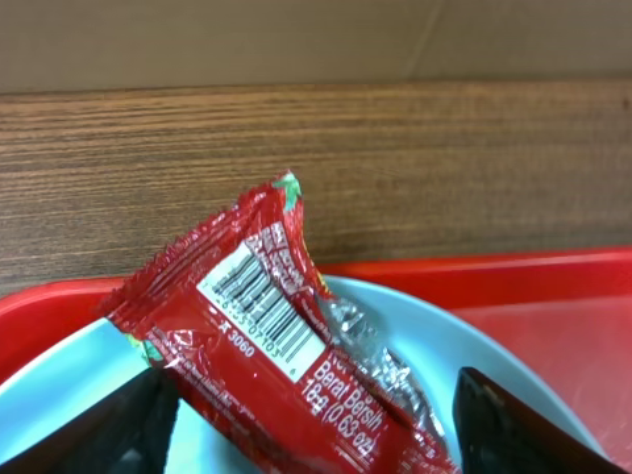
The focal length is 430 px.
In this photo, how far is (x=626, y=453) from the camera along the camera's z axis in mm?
131

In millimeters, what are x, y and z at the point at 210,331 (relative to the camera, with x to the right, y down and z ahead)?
(-22, 20, 89)

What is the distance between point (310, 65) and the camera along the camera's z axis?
0.164 metres

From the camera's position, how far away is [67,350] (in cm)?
10.4

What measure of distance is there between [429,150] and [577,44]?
2.98 inches

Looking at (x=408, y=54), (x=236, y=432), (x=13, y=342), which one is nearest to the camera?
(x=236, y=432)

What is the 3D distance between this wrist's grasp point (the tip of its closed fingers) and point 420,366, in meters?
0.044

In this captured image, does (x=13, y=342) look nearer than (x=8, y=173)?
Yes

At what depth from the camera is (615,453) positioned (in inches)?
5.15

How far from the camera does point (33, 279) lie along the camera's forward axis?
134 mm

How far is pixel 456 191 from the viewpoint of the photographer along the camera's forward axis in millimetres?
161

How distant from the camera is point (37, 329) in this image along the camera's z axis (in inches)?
4.58

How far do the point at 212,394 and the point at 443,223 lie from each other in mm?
103

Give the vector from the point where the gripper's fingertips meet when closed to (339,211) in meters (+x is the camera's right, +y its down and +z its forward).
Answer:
(0.009, -0.043, 0.058)

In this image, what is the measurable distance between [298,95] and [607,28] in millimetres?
123

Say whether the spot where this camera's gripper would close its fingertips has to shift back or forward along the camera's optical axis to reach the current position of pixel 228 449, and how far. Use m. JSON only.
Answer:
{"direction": "forward", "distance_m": 0.022}

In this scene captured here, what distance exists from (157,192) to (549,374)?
0.144 m

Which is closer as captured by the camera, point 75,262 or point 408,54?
point 75,262

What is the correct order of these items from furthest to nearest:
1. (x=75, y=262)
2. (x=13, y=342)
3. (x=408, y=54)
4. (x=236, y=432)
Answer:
(x=408, y=54) > (x=75, y=262) > (x=13, y=342) > (x=236, y=432)

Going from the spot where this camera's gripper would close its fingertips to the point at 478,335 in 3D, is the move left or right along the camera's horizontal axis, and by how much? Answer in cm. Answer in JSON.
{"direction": "right", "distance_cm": 4.7}

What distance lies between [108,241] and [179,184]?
0.030m

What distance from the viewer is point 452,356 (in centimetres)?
12.3

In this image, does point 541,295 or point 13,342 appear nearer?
point 13,342

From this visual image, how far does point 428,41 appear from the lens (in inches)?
6.30

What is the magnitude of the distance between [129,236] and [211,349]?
0.231 ft

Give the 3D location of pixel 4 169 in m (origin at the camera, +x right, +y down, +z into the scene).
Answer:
(-0.108, -0.023, 0.146)

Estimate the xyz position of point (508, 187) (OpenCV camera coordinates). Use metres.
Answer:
(0.074, -0.019, 0.165)
